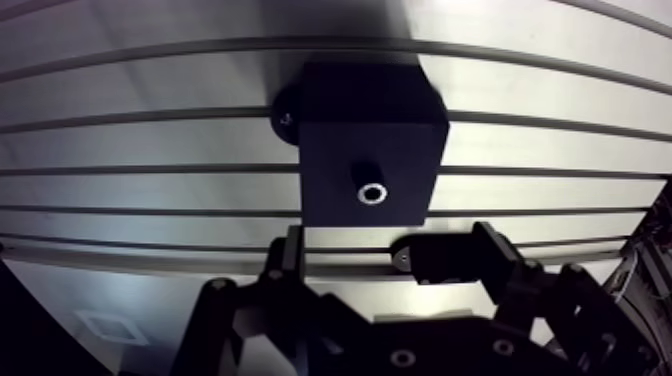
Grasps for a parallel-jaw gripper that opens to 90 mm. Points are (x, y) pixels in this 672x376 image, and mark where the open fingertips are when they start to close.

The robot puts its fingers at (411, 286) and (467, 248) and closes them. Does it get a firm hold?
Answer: No

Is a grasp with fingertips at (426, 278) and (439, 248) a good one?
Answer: Yes

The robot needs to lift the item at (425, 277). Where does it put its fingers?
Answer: [[402, 269], [472, 267]]

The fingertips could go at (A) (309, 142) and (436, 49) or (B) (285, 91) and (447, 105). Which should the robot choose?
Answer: B

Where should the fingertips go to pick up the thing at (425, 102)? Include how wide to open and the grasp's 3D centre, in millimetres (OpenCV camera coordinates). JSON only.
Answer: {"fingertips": [[286, 113], [449, 112]], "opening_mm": 88, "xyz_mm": [25, -42, 197]}

